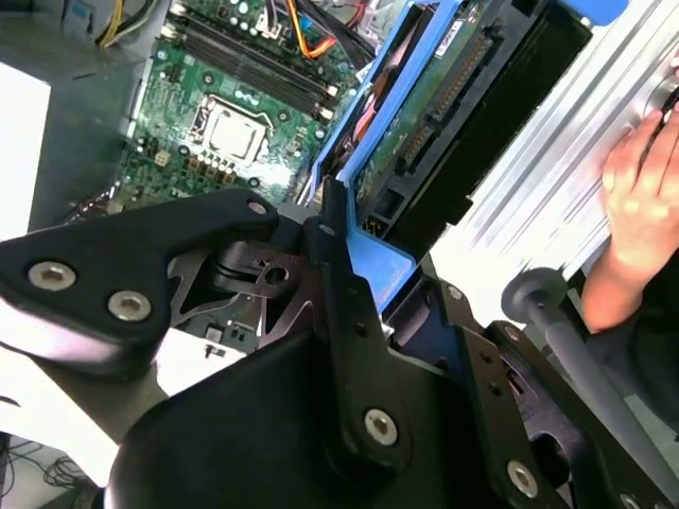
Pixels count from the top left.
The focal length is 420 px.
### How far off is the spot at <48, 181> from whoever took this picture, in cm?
30.0 cm

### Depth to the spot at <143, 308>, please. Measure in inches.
2.7 in

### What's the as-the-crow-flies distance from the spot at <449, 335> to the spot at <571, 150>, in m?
0.421 m

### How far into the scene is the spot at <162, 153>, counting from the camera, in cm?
41.5 cm

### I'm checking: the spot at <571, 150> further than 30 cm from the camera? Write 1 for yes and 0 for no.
1

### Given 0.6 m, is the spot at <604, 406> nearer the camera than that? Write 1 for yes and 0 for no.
1

